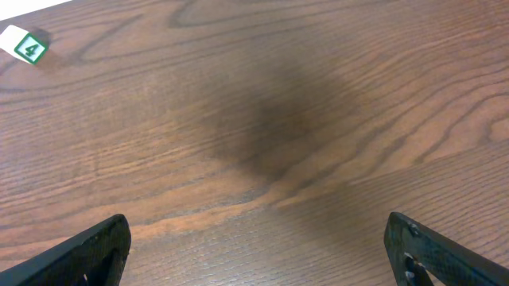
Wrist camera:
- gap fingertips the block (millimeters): 377
